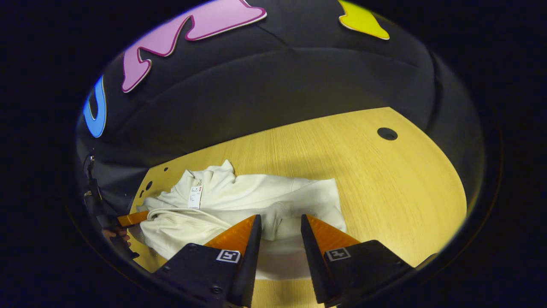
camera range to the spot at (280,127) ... 15.7 in.
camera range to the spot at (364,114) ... 13.4 in.
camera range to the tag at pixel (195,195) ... 10.7 in.
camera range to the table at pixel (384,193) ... 6.4 in.
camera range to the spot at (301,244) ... 5.5 in.
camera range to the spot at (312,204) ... 7.0 in.
